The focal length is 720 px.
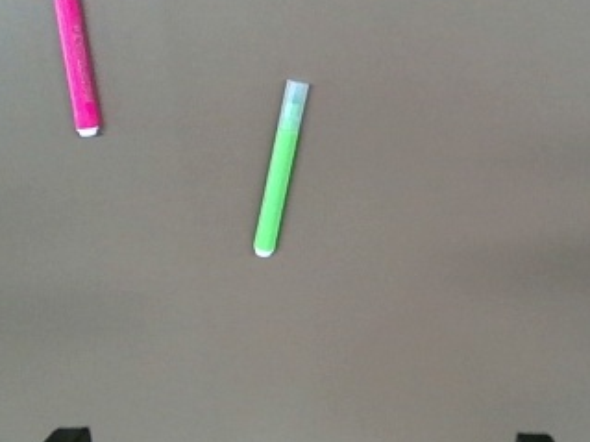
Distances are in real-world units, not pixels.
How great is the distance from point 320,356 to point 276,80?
21.9 cm

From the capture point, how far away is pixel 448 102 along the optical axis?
505mm

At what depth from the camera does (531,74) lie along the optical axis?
1.619 ft

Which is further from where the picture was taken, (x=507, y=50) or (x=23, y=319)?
(x=23, y=319)

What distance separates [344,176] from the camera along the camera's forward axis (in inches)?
20.74

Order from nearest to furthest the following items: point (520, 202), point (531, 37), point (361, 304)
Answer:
point (531, 37), point (520, 202), point (361, 304)

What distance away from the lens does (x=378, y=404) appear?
581mm

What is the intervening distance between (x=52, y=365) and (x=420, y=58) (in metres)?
0.375

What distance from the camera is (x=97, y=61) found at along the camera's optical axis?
1.697ft

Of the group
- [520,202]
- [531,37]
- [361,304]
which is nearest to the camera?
[531,37]

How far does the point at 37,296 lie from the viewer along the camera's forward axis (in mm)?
576

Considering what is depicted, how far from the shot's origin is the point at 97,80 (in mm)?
521

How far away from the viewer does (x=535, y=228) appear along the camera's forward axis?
527 millimetres

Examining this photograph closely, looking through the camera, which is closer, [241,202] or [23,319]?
[241,202]

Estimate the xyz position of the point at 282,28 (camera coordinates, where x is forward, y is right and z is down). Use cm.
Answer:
(50.0, -0.8, -13.5)

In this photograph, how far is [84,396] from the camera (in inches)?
23.59

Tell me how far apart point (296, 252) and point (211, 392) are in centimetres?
13.9

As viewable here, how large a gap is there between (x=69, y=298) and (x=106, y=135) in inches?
5.28

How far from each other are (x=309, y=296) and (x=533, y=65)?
0.240 meters

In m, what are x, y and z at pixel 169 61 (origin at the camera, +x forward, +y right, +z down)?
(0.513, -0.088, -0.113)

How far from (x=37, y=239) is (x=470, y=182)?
329 mm

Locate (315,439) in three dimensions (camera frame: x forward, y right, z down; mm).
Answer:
(595, 18, 178)

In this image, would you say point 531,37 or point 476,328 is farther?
point 476,328
